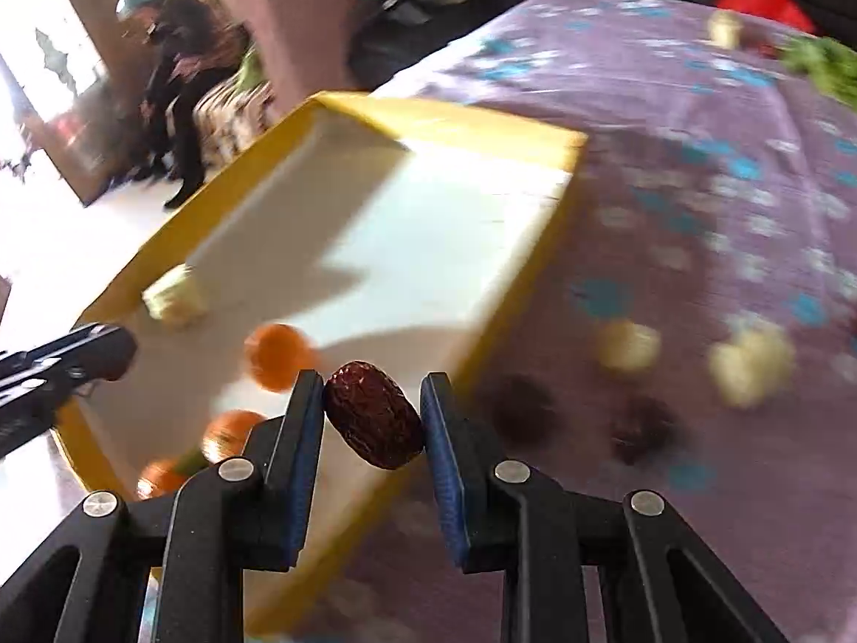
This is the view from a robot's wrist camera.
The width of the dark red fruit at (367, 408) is 0.7 inches.
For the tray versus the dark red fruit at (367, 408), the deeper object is the tray.
